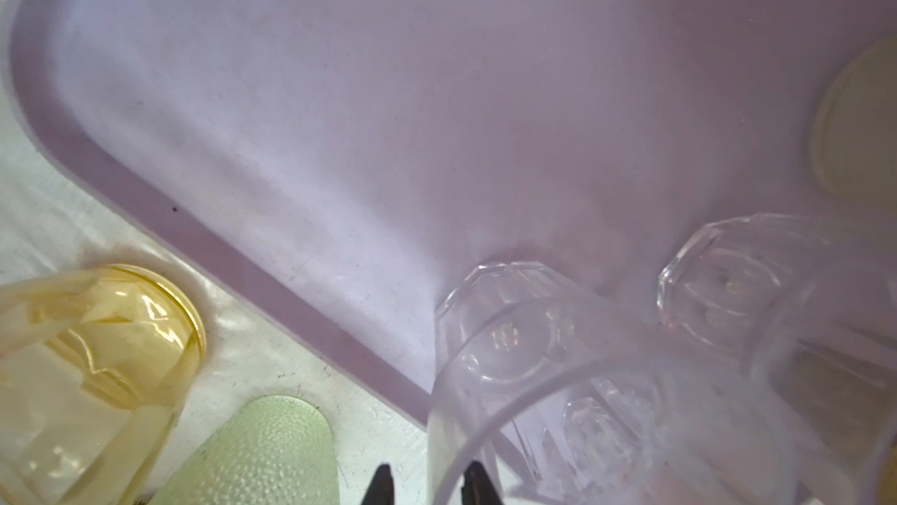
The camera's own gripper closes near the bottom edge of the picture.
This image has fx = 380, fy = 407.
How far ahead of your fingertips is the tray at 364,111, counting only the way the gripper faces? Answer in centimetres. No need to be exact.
9
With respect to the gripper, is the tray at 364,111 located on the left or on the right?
left
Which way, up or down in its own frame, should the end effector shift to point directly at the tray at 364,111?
up
